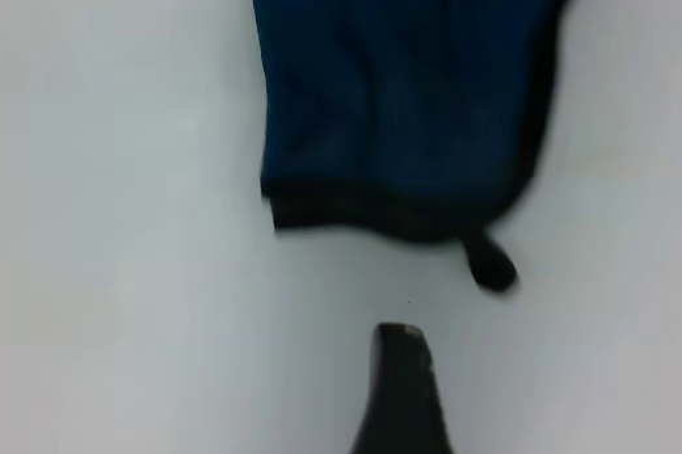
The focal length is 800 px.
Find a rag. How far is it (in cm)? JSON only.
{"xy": [399, 64], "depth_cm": 26.9}
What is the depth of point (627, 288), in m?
0.320
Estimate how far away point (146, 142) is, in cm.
28.3
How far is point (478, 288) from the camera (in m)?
0.314
